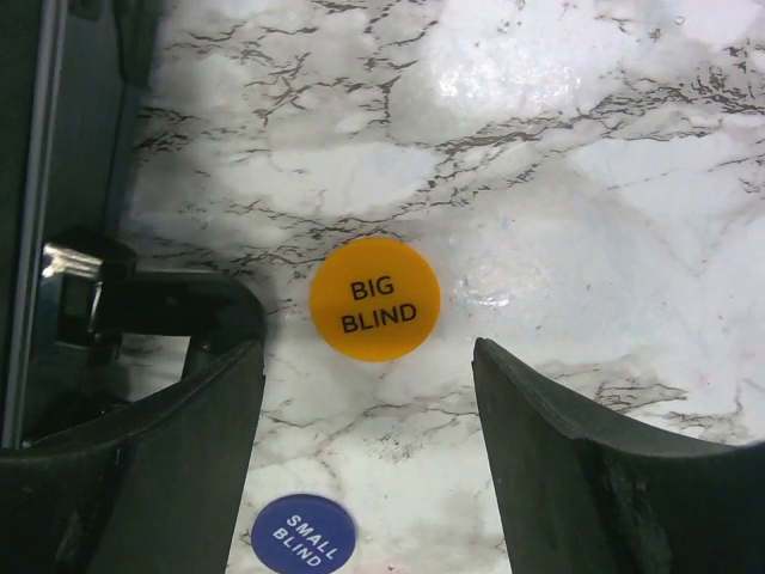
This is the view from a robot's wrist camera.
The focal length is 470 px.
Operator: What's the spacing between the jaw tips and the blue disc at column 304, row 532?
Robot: The gap is 116 mm.
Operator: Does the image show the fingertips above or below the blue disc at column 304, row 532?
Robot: The fingertips appear above the blue disc at column 304, row 532 in the image.
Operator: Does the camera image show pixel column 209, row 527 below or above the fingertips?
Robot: In the camera image, pixel column 209, row 527 is below the fingertips.
